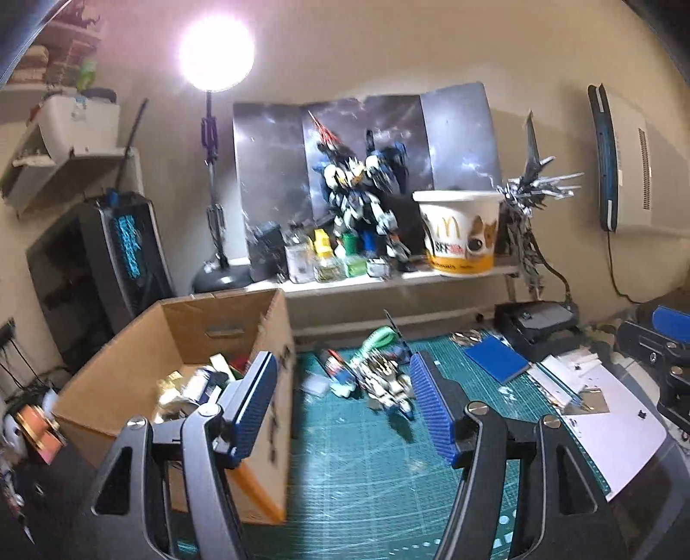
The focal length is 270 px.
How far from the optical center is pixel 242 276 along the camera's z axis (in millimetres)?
508

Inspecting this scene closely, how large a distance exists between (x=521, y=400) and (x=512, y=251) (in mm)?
297

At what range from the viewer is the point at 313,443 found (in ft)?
1.022

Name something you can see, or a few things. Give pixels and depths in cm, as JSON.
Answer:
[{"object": "open cardboard box", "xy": [130, 366], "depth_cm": 31.8}, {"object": "green cutting mat", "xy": [371, 465], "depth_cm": 27.0}, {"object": "paper bucket", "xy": [459, 233], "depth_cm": 40.4}, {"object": "red cap", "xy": [334, 366], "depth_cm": 42.4}]

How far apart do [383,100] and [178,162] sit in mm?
531

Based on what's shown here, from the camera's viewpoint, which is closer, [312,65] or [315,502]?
[315,502]

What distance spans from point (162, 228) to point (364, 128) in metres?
0.577

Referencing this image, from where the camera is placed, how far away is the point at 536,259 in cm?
44.0

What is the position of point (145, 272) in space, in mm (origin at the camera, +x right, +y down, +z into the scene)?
(-430, -35, 460)

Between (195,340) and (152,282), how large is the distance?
0.551ft

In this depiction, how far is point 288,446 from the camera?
300 millimetres

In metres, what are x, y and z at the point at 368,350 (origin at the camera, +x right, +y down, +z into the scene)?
(0.040, 0.105, 0.444)

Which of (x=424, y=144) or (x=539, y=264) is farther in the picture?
(x=424, y=144)

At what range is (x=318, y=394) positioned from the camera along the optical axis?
404 mm

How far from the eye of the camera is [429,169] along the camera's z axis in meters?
0.545

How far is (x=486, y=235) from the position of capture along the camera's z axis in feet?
1.315

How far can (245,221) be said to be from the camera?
48.0cm

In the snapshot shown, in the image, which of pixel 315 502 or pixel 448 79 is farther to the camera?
pixel 448 79
